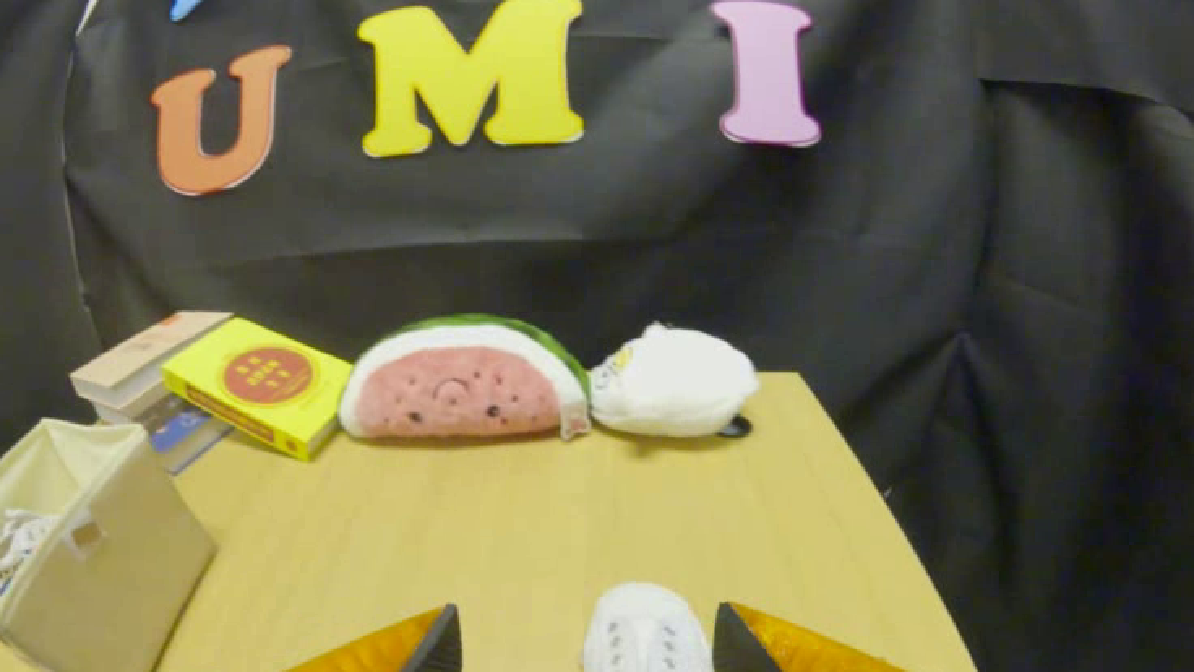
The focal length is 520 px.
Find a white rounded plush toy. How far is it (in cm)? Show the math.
Location: (672, 380)
Edges: (589, 373), (757, 392)
Apparent size = √((757 − 589)² + (392 − 373)²) = 169 px
True size ≈ 19.5 cm
Distance from the camera = focal length × true size / apparent size = 520 × 19.5 / 169 = 60.0 cm
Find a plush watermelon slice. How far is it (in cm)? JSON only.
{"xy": [464, 380], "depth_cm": 56.6}
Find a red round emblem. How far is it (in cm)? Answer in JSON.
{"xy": [257, 385], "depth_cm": 58.1}
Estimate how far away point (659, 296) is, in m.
0.833
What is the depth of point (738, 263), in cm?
80.9
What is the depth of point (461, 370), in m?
0.564
